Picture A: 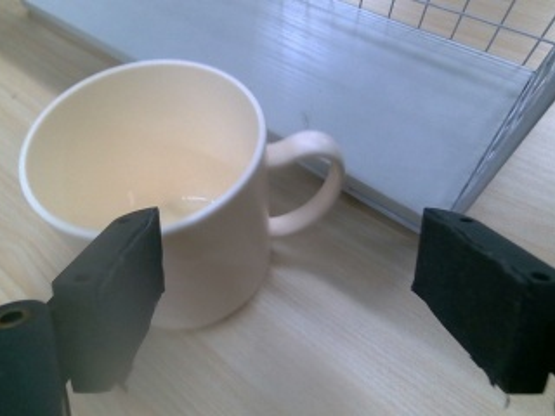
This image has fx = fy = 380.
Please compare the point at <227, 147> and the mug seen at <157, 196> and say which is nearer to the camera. The point at <227, 147>, by the look of it.
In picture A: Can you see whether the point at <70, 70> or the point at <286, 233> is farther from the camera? Probably the point at <70, 70>.
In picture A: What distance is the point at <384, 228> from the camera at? The camera is 0.211 m from the point at <384, 228>.
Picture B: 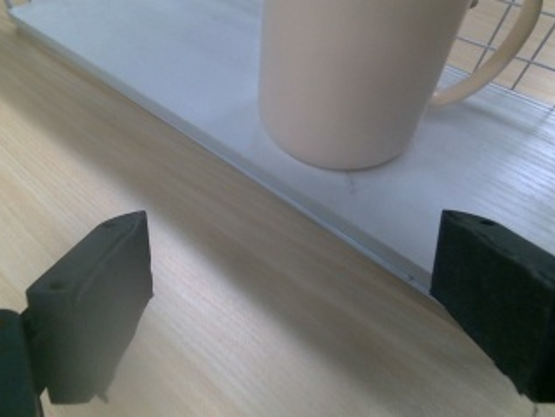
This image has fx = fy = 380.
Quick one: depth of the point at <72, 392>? Looks like 0.067 m.
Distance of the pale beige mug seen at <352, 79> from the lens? Looks like 0.147 m.
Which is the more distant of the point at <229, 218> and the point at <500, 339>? The more distant is the point at <229, 218>.
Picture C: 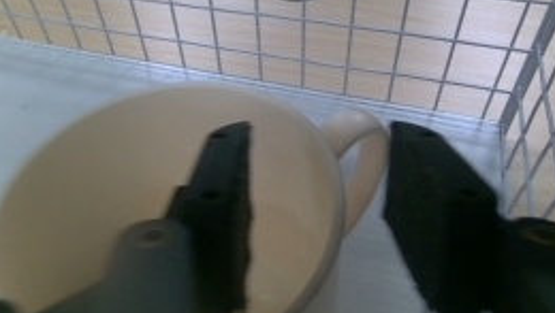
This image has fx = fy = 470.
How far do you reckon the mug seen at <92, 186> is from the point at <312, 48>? Approximately 0.219 m.
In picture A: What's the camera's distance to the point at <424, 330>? About 0.181 m.
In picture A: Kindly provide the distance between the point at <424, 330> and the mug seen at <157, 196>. Best guess: 0.151 m.
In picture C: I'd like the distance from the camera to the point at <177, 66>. That's 0.290 m.
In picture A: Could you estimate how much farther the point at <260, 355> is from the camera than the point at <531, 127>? 0.041 m.
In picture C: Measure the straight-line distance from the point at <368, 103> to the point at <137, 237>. They're about 0.209 m apart.
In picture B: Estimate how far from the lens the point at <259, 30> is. Its depth is about 0.273 m.
